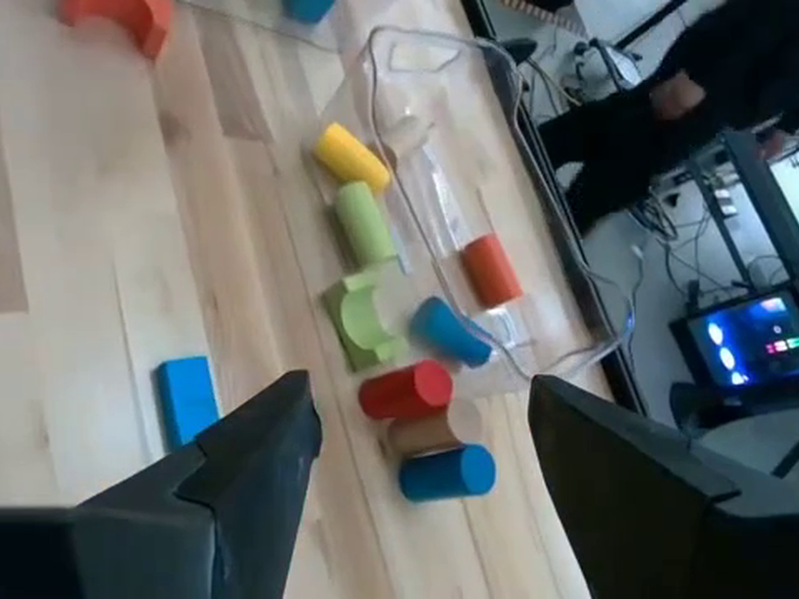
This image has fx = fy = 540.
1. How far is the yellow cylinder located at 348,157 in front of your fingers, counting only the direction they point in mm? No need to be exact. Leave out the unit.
315
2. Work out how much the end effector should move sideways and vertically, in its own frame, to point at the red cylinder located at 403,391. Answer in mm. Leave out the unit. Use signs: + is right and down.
(5, 113)
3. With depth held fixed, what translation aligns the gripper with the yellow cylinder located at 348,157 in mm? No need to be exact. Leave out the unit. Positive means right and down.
(-33, -17)
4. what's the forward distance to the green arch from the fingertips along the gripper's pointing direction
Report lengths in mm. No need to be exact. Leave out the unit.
250
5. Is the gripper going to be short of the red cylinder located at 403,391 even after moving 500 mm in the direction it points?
No.
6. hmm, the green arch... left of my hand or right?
left
